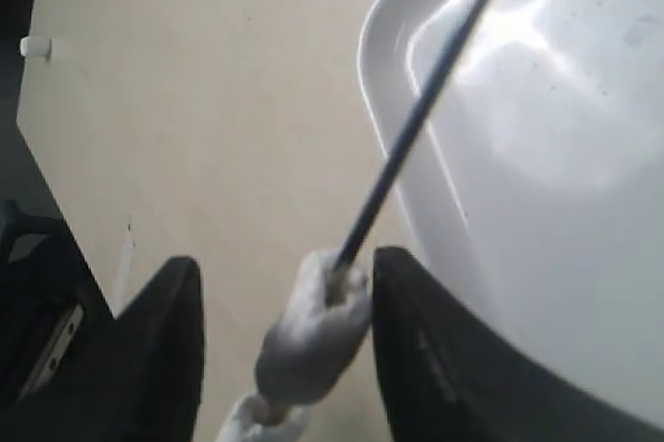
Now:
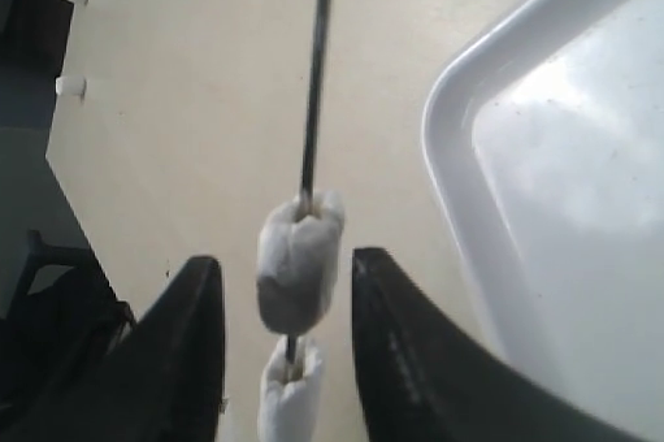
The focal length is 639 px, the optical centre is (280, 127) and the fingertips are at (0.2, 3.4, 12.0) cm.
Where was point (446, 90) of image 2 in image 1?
[379, 15]
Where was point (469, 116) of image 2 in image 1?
[402, 39]
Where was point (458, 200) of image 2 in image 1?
[391, 128]
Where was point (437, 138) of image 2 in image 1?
[372, 67]
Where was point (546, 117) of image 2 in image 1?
[473, 34]
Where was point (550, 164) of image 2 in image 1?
[477, 81]
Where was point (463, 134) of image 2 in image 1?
[396, 58]
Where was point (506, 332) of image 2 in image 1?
[434, 251]
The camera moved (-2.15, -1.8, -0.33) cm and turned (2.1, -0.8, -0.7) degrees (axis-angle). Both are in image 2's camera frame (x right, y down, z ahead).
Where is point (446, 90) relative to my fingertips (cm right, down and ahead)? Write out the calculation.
Match in image 1: (379, 15)
Lens distortion: small
Without the rotation = (379, 15) rotated by (-2.1, 0.8, 0.7) degrees = (389, 40)
Disparity in x = 389 - 446 = -57 px
Pixels from centre = 389 - 280 = 109 px
Depth = (focal length × move right - pixels from centre × move ahead) / disparity = (639 × (-2.15) - 109 × (-0.33)) / (-57) = (-1373.85 - (-35.97)) / (-57) = -1337.88 / (-57) = 23.5 cm
Right of the camera = (x - centre x) × depth / focal length = (446 - 280) × 23.5 / 639 = 6.1 cm
Down from the camera = (y - centre y) × depth / focal length = (90 - 127) × 23.5 / 639 = -1.4 cm
Offset = (right, down, depth) - fingertips = (6.1, -1.4, 23.5) - (0.2, 3.4, 12.0) = (5.9, -4.8, 11.5) cm
Is that point where the fingertips would close? no
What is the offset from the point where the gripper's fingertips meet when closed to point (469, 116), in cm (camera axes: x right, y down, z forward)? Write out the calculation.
Match in image 1: (402, 39)
Lens distortion: small
Without the rotation = (402, 39) rotated by (-2.1, 0.8, 0.7) degrees = (412, 64)
Disparity in x = 412 - 469 = -57 px
Pixels from centre = 412 - 280 = 132 px
Depth = (focal length × move right - pixels from centre × move ahead) / disparity = (639 × (-2.15) - 132 × (-0.33)) / (-57) = (-1373.85 - (-43.56)) / (-57) = -1330.29 / (-57) = 23.3 cm
Right of the camera = (x - centre x) × depth / focal length = (469 - 280) × 23.3 / 639 = 6.9 cm
Down from the camera = (y - centre y) × depth / focal length = (116 - 127) × 23.3 / 639 = -0.4 cm
Offset = (right, down, depth) - fingertips = (6.9, -0.4, 23.3) - (0.2, 3.4, 12.0) = (6.7, -3.8, 11.3) cm
Is that point where the fingertips would close? no
